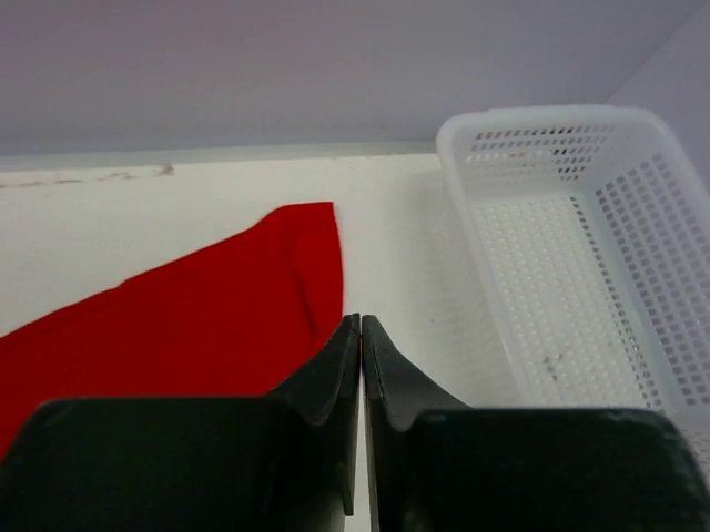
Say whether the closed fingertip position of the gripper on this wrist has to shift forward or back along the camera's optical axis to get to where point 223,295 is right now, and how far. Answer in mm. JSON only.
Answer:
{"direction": "forward", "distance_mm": 241}

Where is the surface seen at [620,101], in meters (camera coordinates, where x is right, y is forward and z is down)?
(0.301, 0.505, -0.201)

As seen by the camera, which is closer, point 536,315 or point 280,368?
point 280,368

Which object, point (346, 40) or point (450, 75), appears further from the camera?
point (450, 75)

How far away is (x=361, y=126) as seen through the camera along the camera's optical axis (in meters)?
0.474

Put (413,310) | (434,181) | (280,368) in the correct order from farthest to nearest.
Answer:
(434,181)
(413,310)
(280,368)

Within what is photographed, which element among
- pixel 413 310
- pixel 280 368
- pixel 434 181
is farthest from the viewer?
pixel 434 181

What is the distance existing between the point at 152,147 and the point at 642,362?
55.1 cm

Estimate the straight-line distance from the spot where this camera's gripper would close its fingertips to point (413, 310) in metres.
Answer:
0.282

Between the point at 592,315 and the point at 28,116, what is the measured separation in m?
0.570

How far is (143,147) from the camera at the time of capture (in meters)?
0.430

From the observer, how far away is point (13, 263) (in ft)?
1.207

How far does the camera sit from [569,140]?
1.458 feet

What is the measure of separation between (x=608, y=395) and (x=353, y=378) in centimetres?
42.8

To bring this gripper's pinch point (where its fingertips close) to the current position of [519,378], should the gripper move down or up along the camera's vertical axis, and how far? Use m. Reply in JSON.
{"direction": "down", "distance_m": 0.058}

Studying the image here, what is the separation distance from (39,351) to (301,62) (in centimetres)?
32.1

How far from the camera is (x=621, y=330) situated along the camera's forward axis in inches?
18.21

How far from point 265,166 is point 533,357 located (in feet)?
1.089

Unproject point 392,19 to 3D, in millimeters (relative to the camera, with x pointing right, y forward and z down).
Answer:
(23, 353, -207)

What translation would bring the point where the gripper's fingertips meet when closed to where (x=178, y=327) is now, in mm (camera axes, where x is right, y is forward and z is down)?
(-158, 223, 29)

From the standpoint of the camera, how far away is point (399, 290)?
0.431 m

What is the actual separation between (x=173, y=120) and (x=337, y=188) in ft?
0.556

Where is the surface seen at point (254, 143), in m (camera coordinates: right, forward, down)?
(-0.115, 0.457, -0.136)

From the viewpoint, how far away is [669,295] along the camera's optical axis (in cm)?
44.4

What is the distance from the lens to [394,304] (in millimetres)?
425

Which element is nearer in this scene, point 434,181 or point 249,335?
point 249,335

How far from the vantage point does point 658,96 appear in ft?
1.515
